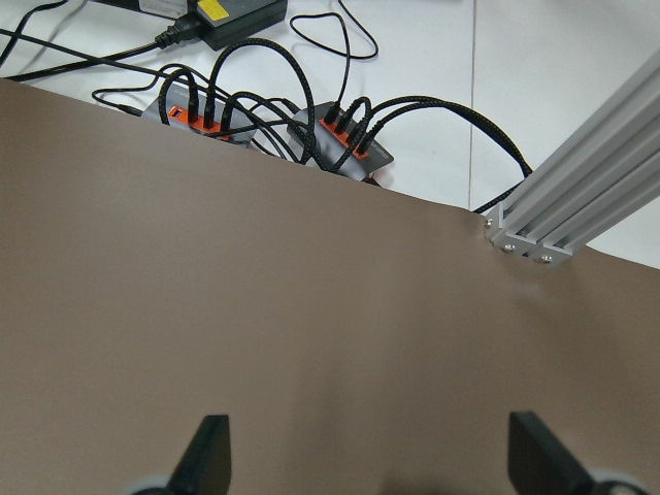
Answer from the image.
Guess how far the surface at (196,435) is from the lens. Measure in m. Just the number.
0.145
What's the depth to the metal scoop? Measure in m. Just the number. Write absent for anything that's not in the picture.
absent
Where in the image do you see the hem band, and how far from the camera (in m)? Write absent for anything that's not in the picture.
absent
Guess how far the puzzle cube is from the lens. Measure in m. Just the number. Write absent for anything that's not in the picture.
absent
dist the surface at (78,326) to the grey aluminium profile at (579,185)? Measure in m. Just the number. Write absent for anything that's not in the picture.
0.339
